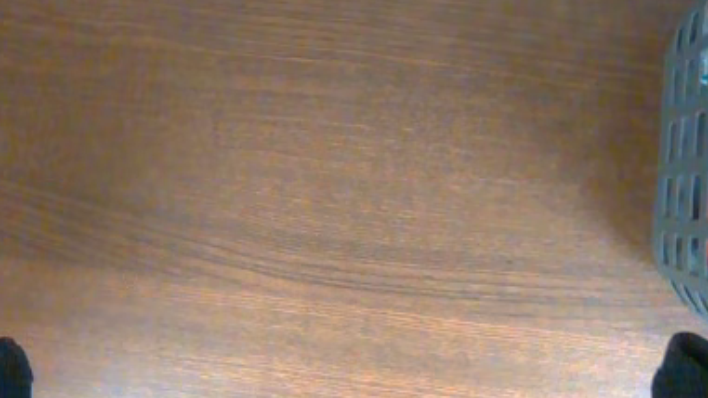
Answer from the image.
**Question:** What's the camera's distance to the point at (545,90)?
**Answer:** By my estimate, the point at (545,90) is 435 mm from the camera.

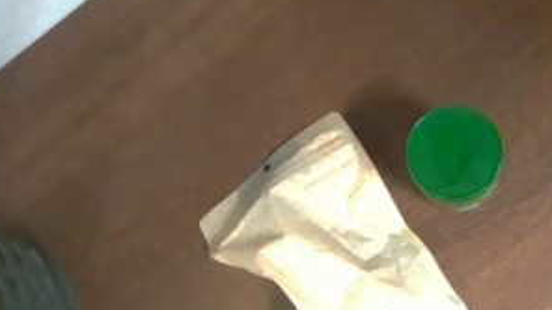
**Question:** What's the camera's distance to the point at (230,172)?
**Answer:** By my estimate, the point at (230,172) is 547 mm from the camera.

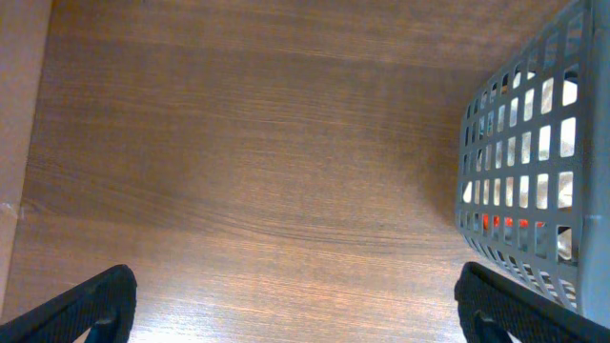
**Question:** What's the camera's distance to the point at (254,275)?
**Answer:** By my estimate, the point at (254,275) is 441 mm from the camera.

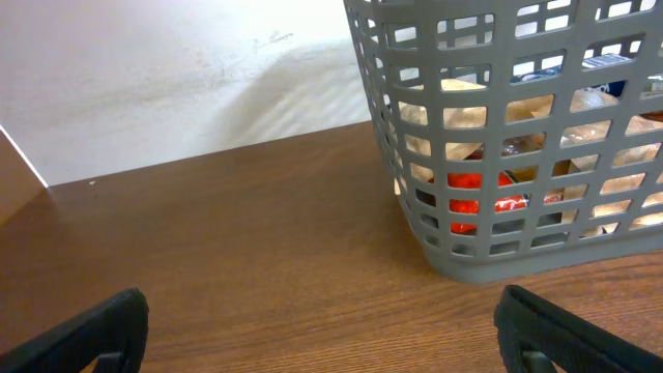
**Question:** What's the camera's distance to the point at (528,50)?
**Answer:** By my estimate, the point at (528,50) is 161 mm from the camera.

